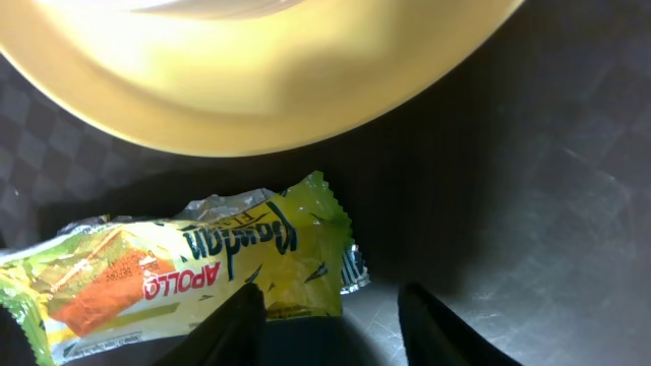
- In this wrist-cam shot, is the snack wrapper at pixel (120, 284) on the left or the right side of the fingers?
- Left.
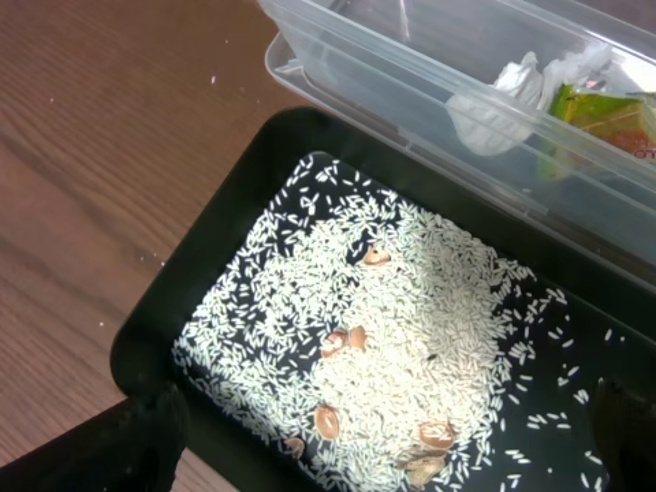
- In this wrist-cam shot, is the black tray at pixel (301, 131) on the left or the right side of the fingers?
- Left.
